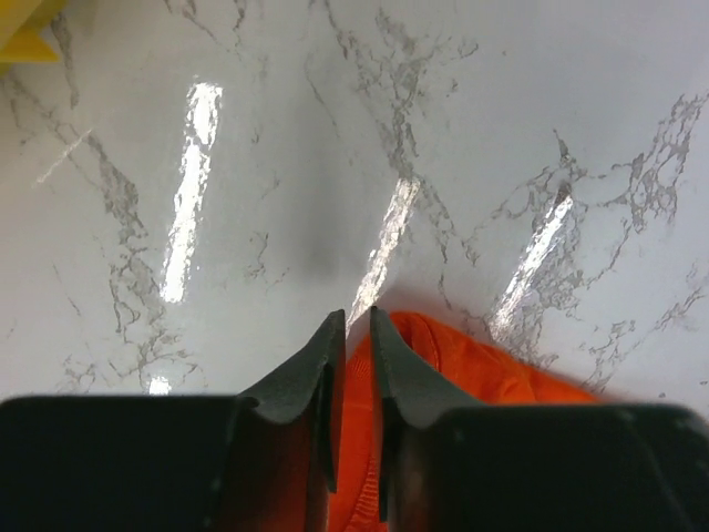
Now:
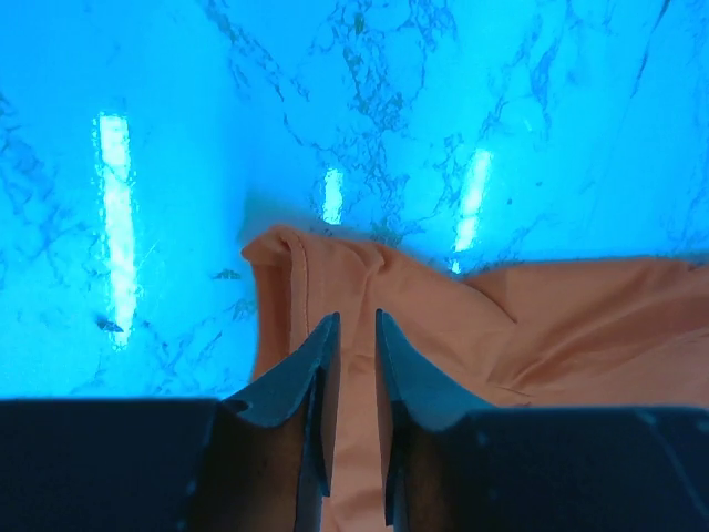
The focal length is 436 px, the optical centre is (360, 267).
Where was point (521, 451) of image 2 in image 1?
on the gripper
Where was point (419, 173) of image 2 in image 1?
[570, 354]
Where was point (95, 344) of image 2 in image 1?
hidden
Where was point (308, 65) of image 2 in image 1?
[488, 229]
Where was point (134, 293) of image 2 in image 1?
hidden
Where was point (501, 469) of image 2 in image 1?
on the gripper
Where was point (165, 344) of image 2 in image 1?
hidden
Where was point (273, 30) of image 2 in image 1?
[460, 187]
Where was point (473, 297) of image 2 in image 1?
hidden
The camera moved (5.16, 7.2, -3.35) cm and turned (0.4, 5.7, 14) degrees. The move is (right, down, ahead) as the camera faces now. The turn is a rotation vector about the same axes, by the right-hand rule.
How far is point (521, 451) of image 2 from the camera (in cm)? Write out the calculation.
Same point in image 1: it moves with the camera, so can't triangulate
Depth ≈ 3.1 cm
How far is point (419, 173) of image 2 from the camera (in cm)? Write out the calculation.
Same point in image 1: (570, 354)
Lens distortion: small
Without the rotation = (570, 354) rotated by (-0.4, -5.7, -14) degrees = (534, 307)
Shift in y = 307 − 173 = 134 px
Pixels from centre = 307 − 267 = 40 px
Depth = (focal length × move down − pixels from centre × move ahead) ÷ shift = (436 × 7.2 − 40 × (-3.35)) ÷ 134 = (3139.2 − (-134)) ÷ 134 = 3273.2 ÷ 134 = 24.4 cm
